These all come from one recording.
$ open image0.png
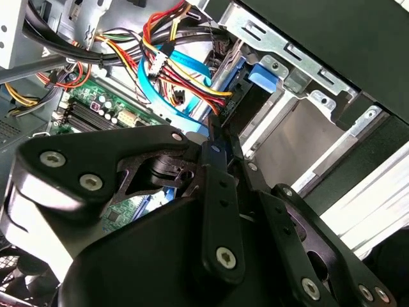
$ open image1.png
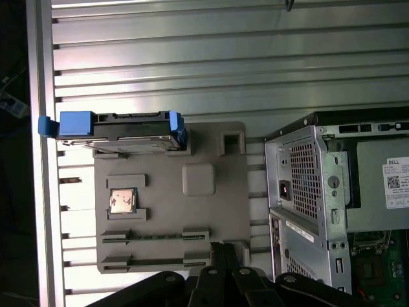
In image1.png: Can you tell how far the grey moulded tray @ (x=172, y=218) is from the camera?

14.2 inches

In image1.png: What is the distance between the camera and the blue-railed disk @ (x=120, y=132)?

8.6 inches

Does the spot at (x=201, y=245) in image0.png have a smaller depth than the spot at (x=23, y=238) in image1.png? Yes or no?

Yes

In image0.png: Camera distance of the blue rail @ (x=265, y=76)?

5.5 inches

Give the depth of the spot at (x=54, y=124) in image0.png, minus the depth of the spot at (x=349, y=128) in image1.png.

5.0 inches

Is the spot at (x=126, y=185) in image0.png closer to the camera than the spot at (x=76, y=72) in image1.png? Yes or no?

Yes

